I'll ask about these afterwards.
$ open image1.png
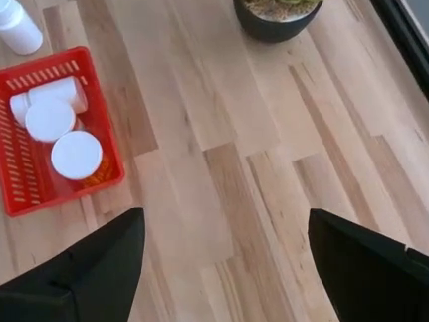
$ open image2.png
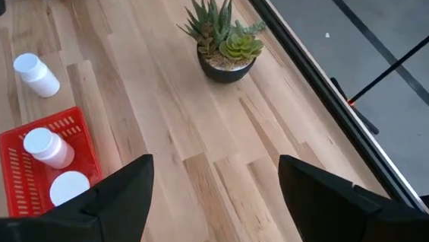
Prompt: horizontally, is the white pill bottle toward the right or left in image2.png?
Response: left

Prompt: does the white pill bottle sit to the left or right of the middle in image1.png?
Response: left

